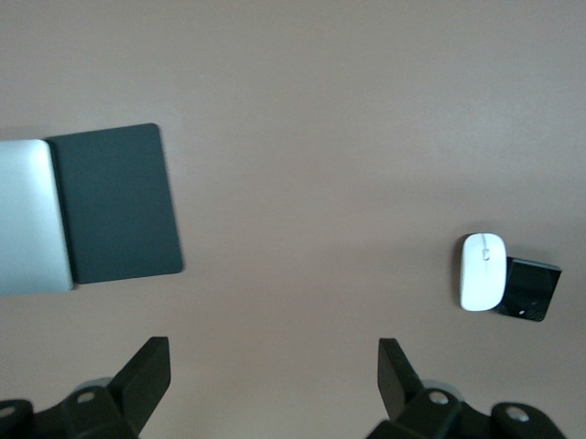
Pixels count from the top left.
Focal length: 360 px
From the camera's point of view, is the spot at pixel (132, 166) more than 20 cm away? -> yes
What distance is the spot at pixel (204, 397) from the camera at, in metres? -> ~0.536 m
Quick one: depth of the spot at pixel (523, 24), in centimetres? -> ~45.1 cm
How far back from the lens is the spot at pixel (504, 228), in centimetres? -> ~49.4 cm
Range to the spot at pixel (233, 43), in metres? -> ~0.454 m
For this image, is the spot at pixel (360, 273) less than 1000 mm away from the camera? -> yes
